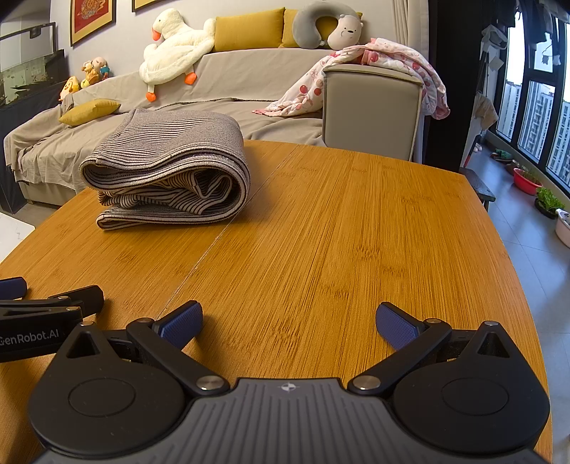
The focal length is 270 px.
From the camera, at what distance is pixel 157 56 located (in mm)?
1101

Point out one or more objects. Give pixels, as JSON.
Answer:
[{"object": "sofa", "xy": [221, 107]}]

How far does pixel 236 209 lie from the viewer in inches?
8.64

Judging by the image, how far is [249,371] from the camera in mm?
125

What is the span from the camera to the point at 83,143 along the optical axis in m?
0.877

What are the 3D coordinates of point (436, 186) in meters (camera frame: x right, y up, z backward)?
(0.187, 0.071, -0.296)

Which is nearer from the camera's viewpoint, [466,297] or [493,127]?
[466,297]

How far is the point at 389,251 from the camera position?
7.84 inches

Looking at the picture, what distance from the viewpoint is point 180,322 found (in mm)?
104

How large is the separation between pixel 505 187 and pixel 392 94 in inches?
75.46

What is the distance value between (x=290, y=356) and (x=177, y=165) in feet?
0.526

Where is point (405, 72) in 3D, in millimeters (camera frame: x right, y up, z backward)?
(313, 455, -555)

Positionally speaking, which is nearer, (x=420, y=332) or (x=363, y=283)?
(x=420, y=332)

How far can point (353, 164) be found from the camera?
0.333 m

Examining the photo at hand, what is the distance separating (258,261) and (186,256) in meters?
0.057

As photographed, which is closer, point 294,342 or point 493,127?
point 294,342

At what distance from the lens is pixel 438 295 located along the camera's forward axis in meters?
0.163

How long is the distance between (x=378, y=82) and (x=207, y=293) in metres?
0.581
